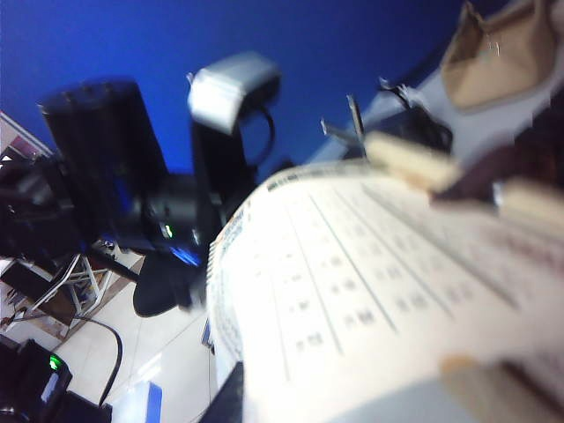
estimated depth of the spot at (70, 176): 25.6 centimetres
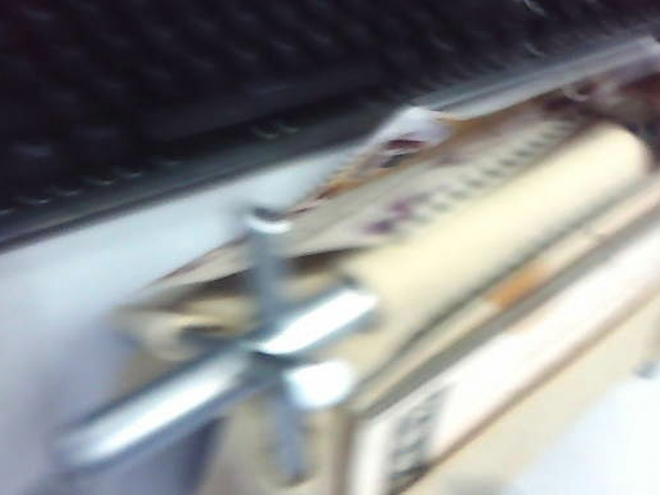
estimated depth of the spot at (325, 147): 26.1 centimetres
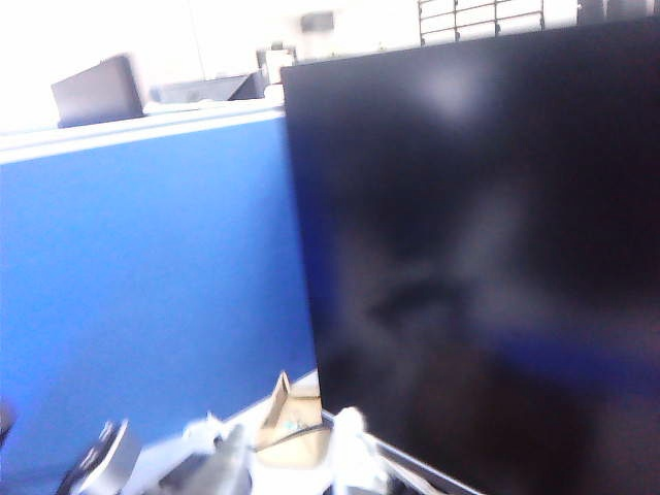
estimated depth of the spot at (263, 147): 66.6 centimetres
